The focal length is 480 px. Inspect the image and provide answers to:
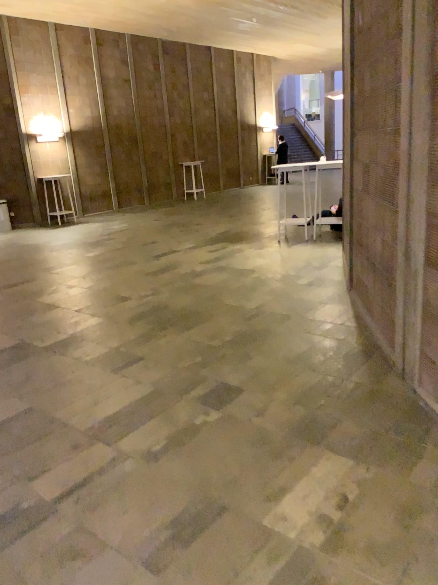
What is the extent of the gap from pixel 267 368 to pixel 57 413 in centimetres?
143

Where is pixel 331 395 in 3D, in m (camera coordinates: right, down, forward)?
(0.70, 0.68, 3.01)

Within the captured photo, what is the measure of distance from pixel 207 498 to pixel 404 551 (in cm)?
84

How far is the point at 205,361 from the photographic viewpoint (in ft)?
11.9

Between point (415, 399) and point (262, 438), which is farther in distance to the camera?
point (415, 399)

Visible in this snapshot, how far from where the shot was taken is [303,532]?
1.97 metres

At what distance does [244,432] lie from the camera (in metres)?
2.70

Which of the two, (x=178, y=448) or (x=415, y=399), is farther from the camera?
(x=415, y=399)

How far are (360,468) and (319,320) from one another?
2.03 meters

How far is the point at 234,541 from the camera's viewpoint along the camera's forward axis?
6.40 feet

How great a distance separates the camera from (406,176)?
275 centimetres

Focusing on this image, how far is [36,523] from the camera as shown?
2.13 meters

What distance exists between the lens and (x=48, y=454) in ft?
8.63

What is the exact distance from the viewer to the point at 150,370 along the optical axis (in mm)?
3549

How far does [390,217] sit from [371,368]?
1.03m

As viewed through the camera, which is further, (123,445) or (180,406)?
(180,406)

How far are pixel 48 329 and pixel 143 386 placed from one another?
5.43 ft

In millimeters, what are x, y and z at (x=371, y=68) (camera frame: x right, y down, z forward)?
(1071, -1511, 3375)

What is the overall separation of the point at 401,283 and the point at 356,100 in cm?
153

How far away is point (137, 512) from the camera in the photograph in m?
2.15

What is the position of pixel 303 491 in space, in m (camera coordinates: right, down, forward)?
(0.39, 0.93, 2.20)
